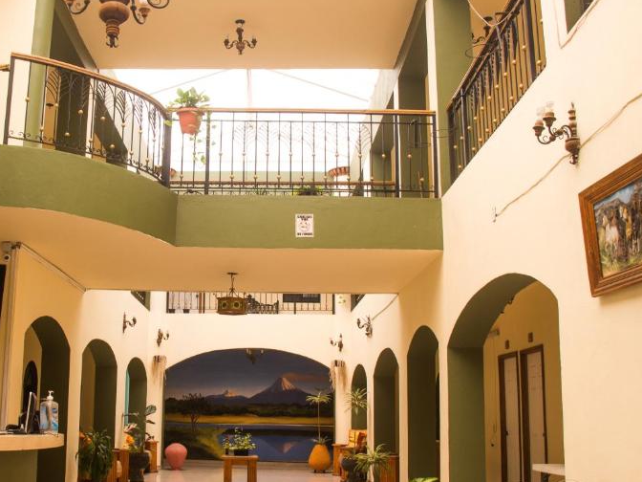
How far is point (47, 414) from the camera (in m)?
6.621
